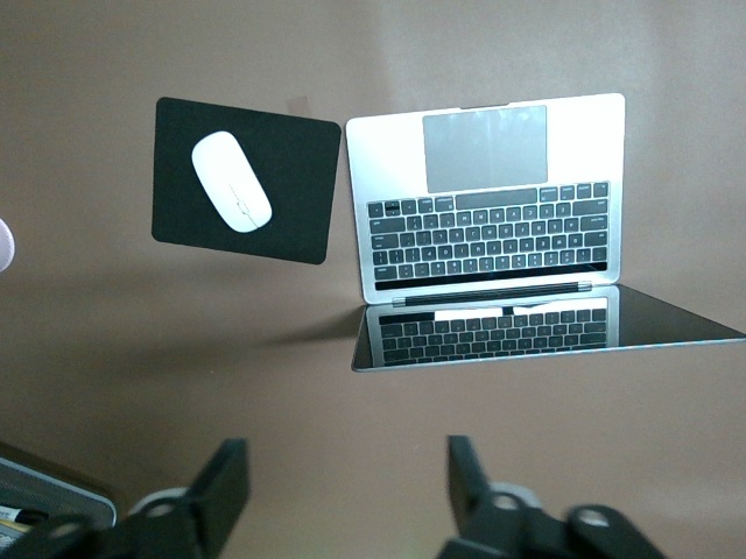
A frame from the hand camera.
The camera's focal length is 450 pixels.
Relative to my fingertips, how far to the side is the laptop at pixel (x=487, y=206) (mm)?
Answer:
Right by 135 millimeters.
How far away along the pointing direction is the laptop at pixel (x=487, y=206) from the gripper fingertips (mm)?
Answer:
359 millimeters.
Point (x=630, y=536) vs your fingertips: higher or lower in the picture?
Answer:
Lower.
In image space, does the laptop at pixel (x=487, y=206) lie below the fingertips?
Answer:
No.
